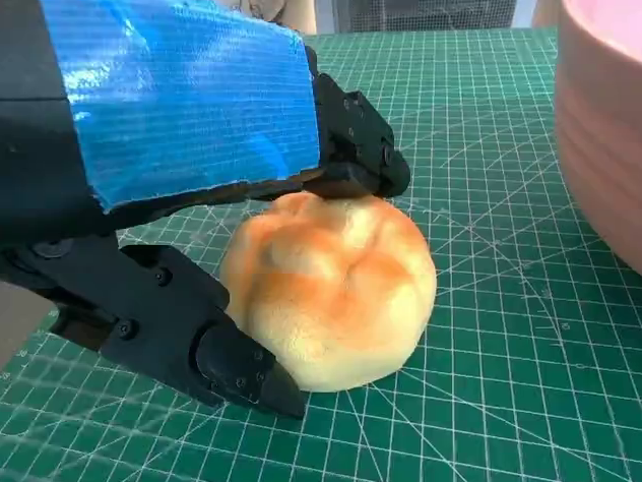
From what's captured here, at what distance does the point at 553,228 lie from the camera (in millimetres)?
184

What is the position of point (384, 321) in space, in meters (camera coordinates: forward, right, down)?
(0.116, 0.018, 0.024)

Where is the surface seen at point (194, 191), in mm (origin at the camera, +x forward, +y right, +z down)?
(66, -21, -8)

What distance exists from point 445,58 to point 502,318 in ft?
0.85

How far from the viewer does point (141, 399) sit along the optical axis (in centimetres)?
14.3

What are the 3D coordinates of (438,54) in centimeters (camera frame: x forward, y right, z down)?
(34.0, 10.0, -16.0)

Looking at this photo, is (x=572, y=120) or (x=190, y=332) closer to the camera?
(x=190, y=332)

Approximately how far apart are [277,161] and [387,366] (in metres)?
0.07

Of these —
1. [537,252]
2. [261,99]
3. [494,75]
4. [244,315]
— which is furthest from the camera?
[494,75]

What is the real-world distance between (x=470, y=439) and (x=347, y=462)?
39 mm

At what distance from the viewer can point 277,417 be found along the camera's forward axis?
0.13 m

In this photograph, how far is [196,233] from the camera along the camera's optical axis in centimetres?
20.5

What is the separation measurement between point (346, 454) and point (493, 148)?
18.7 centimetres

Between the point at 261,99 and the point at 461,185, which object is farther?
the point at 461,185

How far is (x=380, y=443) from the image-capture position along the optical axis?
0.410 feet

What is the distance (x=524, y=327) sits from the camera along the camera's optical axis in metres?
0.15

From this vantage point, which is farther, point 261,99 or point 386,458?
point 386,458

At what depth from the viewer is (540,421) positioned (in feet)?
0.41

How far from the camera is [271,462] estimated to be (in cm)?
12.4

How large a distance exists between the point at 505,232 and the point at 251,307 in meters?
0.13

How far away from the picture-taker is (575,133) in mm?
123

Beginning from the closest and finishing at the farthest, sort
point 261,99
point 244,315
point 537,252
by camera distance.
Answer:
point 261,99, point 244,315, point 537,252
